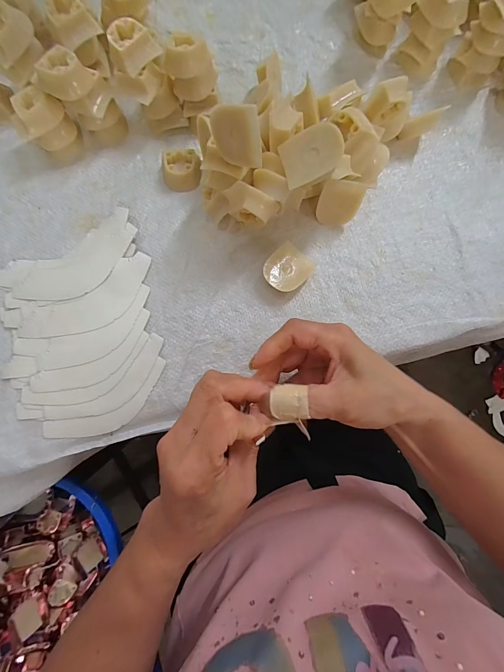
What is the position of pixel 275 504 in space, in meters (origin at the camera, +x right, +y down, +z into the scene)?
(0.024, 0.171, 0.314)

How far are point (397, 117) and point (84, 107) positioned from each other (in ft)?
0.948

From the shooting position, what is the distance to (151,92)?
0.286 meters

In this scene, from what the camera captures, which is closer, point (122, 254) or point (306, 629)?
point (306, 629)

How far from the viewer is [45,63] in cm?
26.1

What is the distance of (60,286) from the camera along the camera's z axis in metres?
0.290

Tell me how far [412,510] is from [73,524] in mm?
443

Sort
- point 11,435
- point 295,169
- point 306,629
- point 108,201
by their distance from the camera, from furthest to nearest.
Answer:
1. point 108,201
2. point 11,435
3. point 295,169
4. point 306,629

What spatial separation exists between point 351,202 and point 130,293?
0.743 ft

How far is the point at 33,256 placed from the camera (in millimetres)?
300

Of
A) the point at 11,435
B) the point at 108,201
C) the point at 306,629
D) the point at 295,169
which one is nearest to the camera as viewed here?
the point at 306,629

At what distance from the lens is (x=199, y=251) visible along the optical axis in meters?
0.307

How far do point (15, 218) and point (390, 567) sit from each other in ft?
1.466

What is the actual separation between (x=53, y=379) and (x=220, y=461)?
0.194 m

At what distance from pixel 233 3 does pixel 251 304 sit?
347mm

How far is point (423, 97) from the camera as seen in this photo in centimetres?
34.5

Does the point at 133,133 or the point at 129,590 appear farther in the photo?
the point at 133,133

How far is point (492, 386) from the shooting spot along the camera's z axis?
3.325 feet

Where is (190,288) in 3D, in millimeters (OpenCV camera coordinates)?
(-60, -46, 301)

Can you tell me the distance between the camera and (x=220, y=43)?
34.1cm

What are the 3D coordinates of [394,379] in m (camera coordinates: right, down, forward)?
(0.096, 0.029, 0.209)

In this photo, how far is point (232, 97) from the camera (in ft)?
1.105
